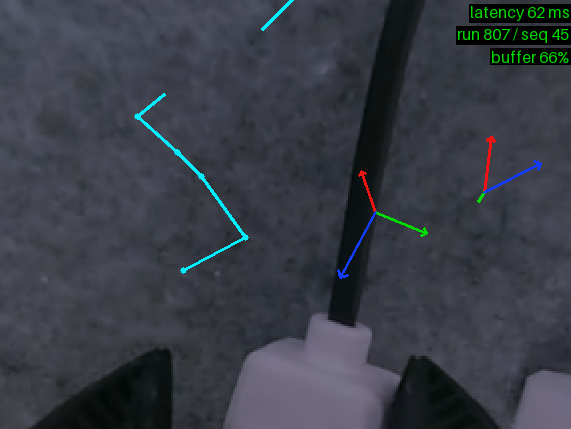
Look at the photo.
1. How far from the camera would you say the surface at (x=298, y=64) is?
It's roughly 12.8 centimeters from the lens.
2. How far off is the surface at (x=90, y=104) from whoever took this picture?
12.4 centimeters or so.
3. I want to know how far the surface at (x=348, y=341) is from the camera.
The camera is 11.9 centimeters from the surface at (x=348, y=341).
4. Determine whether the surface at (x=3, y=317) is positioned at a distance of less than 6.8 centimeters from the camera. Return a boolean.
False
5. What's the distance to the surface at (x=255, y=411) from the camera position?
Around 11.6 centimeters.
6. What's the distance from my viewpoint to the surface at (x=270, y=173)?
It's about 13.2 centimeters away.
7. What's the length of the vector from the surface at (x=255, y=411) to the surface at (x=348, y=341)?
I'd say 2.0 centimeters.
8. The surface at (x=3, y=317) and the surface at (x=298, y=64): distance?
~7.4 centimeters
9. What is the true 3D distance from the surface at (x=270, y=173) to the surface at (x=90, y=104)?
About 3.5 centimeters, straight-line.
